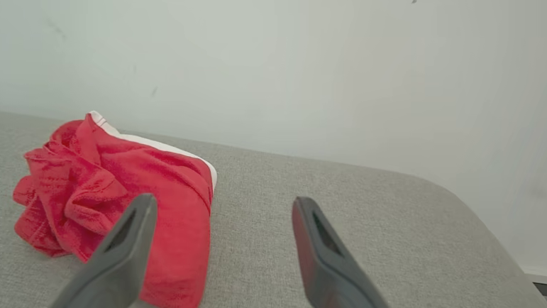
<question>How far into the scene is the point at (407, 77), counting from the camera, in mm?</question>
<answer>584 millimetres</answer>
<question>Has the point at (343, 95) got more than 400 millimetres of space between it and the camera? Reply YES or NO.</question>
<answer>YES</answer>
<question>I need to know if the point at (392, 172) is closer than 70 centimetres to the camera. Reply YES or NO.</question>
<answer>YES</answer>
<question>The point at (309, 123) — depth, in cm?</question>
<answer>61.8 centimetres</answer>
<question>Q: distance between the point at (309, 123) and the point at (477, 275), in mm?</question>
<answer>350 millimetres</answer>
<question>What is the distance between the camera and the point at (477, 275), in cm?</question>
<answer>33.2 centimetres</answer>
